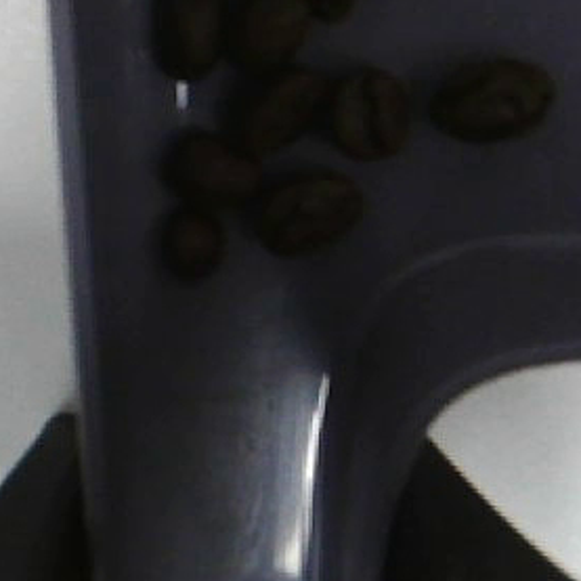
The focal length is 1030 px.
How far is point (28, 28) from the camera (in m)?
0.12
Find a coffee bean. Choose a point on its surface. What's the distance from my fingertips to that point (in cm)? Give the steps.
Where the fingertips would meet: at (224, 490), depth ~ 12.1 cm
Coffee bean: at (502, 97), depth ~ 12.0 cm
Ahead = object depth - fingertip depth = 12.0 - 12.1 = -0.1 cm
Right of the fingertips ~ 3.2 cm
Down from the fingertips ~ -4.6 cm
Distance = sqrt(ahead**2 + right**2 + down**2) = sqrt((-0.1)**2 + 3.2**2 + (-4.6)**2) = 5.6 cm
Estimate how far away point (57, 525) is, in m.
0.09
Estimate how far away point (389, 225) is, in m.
0.13
